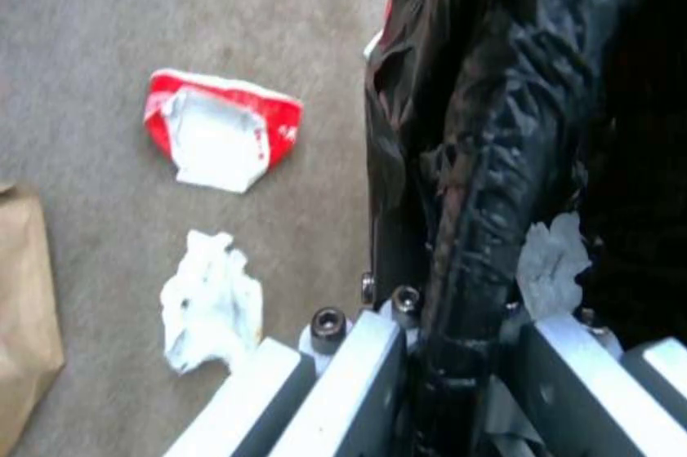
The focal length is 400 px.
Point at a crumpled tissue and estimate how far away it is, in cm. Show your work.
Pixel: (211, 303)
Edges: (160, 302), (262, 299)
Apparent size = √((262 − 160)² + (302 − 299)²) = 102 px
Actual size ≈ 9.0 cm
Distance = focal length × actual size ÷ apparent size = 400 × 9.0 ÷ 102 = 35.3 cm
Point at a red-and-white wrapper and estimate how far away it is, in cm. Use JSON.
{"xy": [220, 130], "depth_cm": 41.1}
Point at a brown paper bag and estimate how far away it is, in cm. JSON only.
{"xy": [24, 300], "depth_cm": 31.1}
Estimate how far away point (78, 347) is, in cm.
33.3
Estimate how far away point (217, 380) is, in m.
0.359
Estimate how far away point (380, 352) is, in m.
0.094
